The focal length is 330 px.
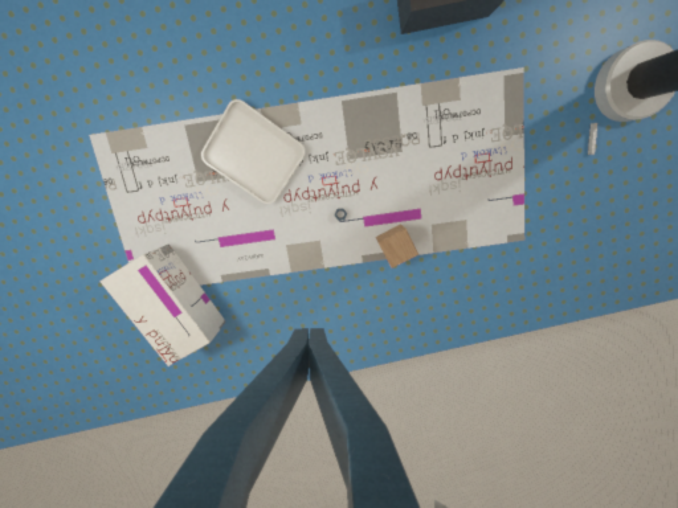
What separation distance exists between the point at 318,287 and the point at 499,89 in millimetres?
361

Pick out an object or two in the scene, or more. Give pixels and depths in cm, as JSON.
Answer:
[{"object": "box", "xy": [166, 303], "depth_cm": 42.2}, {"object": "tray", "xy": [252, 152], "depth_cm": 43.6}, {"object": "cube", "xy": [396, 245], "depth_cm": 42.8}]

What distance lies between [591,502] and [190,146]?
8.032 feet

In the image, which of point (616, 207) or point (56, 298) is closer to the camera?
point (616, 207)

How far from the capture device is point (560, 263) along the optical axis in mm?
478

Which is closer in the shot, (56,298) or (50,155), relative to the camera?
(50,155)

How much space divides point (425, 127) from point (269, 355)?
1.329 ft

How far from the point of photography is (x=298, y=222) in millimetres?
462

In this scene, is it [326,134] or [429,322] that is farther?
[429,322]

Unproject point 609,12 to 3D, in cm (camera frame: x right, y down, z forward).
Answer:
(33.4, -29.8, 40.2)

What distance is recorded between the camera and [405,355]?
1.685 feet

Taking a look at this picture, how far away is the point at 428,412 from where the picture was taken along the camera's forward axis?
1.572 m

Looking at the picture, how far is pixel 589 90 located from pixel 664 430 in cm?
203.9

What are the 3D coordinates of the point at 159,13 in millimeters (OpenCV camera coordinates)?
(-221, -296, 402)

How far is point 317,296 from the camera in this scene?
49.0 centimetres

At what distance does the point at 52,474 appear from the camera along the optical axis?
1659 mm

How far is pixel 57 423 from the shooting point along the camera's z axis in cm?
54.4

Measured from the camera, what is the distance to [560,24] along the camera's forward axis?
15.93 inches
